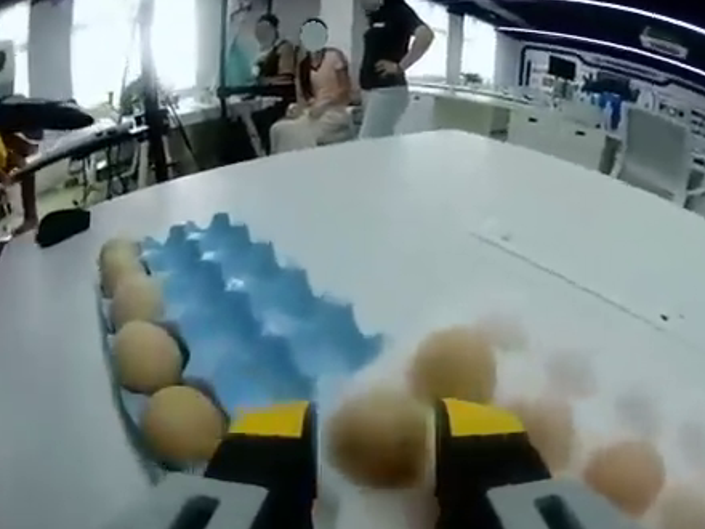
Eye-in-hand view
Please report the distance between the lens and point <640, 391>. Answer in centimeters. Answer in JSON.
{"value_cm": 14.2}

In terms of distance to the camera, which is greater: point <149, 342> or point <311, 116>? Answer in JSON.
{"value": "point <311, 116>"}

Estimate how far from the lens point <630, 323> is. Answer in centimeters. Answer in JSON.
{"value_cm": 22.2}

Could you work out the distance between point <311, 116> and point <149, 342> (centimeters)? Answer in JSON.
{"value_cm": 219.4}

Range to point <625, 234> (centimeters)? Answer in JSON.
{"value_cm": 37.3}

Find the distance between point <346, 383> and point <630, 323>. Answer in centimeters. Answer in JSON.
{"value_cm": 25.7}

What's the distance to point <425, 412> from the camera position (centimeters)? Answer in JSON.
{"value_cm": 13.4}

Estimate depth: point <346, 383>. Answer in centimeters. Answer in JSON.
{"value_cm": 16.0}

